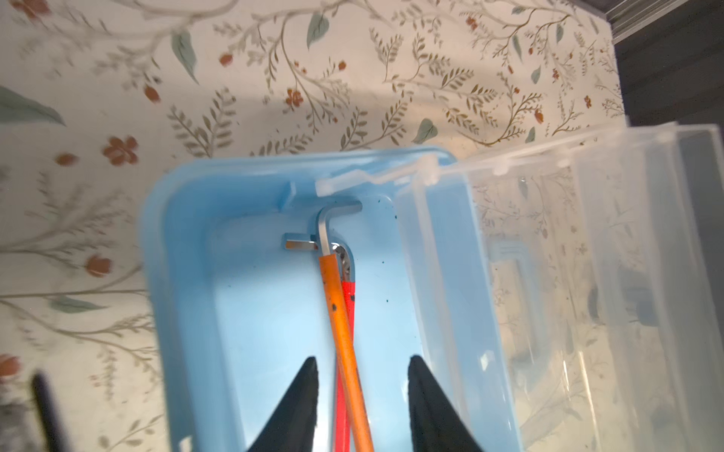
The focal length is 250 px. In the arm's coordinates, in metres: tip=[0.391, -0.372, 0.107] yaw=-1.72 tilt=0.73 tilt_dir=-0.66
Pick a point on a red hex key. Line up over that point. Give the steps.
Red hex key: pixel (347, 298)
Spot straight below the gripper: (308, 326)
Error right in the image ≈ 0.025 m
Error up in the image ≈ 0.018 m
Image right, in the arm's axes = (cos(yaw), sin(yaw)) = (cos(-1.72), sin(-1.72)) = (-0.149, -0.989)
Image up, in the arm's axes = (-sin(yaw), cos(yaw)) = (0.989, -0.149)
Move = error right × image right + error up × image up = 0.025 × (-0.149, -0.989) + 0.018 × (0.989, -0.149) = (0.014, -0.027) m
Target = tip + move = (0.391, -0.372) + (0.014, -0.027) = (0.405, -0.399) m
Distance to move = √(0.014² + (-0.027)²) = 0.030 m
Already lined up (within 0.02 m)? 0.030 ≥ 0.02, so no
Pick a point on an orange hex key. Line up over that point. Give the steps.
Orange hex key: pixel (340, 325)
Spot straight below the gripper: (308, 326)
Error right in the image ≈ 0.016 m
Error up in the image ≈ 0.003 m
Image right, in the arm's axes = (cos(yaw), sin(yaw)) = (cos(-1.72), sin(-1.72)) = (-0.149, -0.989)
Image up, in the arm's axes = (-sin(yaw), cos(yaw)) = (0.989, -0.149)
Move = error right × image right + error up × image up = 0.016 × (-0.149, -0.989) + 0.003 × (0.989, -0.149) = (0.001, -0.016) m
Target = tip + move = (0.391, -0.372) + (0.001, -0.016) = (0.392, -0.388) m
Distance to move = √(0.001² + (-0.016)²) = 0.016 m
Already lined up (within 0.02 m)? 0.016 < 0.02, so yes
